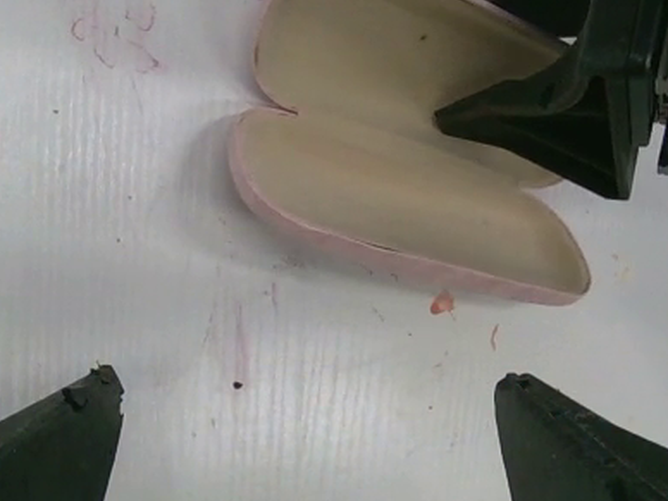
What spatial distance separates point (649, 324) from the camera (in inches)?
14.25

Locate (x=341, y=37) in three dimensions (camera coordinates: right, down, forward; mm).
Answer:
(3, -76, 247)

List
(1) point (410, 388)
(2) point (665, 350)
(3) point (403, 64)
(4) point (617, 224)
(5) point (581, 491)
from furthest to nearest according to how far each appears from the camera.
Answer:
(2) point (665, 350)
(4) point (617, 224)
(1) point (410, 388)
(3) point (403, 64)
(5) point (581, 491)

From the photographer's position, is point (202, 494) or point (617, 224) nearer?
point (202, 494)

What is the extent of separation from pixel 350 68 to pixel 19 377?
160mm

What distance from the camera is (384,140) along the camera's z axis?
276mm

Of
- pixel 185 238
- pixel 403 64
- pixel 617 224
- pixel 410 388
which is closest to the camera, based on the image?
pixel 185 238

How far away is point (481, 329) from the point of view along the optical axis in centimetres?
30.8

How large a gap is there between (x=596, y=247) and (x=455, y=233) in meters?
0.100

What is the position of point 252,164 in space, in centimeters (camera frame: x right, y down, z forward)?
(-2.7, -2.8, 22.7)

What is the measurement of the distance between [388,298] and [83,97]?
139mm

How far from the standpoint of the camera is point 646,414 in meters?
0.364

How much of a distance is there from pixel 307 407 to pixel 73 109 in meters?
0.139

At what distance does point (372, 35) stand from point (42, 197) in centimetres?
12.8

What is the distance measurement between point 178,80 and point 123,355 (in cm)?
9.8

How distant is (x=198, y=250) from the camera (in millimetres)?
246

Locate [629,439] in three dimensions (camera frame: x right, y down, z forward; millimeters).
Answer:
(45, 29, 101)

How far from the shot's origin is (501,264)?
0.918ft

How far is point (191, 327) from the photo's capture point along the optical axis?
0.246 metres

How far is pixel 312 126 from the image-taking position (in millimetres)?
259

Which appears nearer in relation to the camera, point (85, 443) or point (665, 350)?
point (85, 443)

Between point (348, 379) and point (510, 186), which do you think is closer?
point (348, 379)

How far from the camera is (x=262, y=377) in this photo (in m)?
0.259
